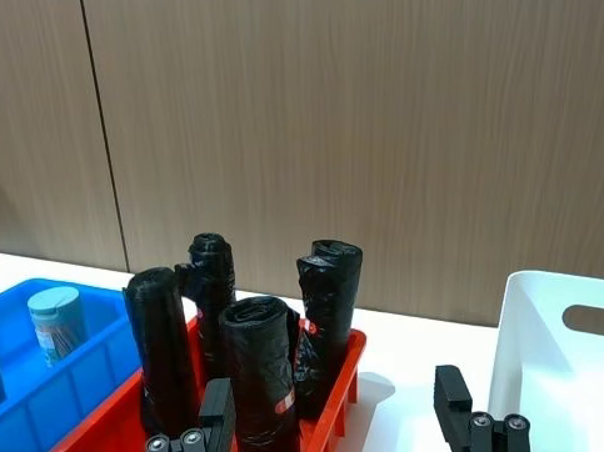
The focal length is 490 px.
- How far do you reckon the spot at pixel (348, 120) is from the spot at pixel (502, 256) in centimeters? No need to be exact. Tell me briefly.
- About 24 centimetres.
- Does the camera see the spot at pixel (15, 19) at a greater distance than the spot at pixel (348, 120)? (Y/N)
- Y.
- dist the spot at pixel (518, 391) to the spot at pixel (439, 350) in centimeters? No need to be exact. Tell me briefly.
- 10 centimetres
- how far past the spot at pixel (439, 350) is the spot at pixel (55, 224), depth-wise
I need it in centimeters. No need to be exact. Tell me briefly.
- Roughly 23 centimetres.
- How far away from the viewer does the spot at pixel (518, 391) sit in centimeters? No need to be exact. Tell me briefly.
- Maybe 48 centimetres.
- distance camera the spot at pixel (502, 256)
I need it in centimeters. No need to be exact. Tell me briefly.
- That's 56 centimetres.
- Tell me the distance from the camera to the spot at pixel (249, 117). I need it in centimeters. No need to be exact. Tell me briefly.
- The camera is 61 centimetres from the spot at pixel (249, 117).
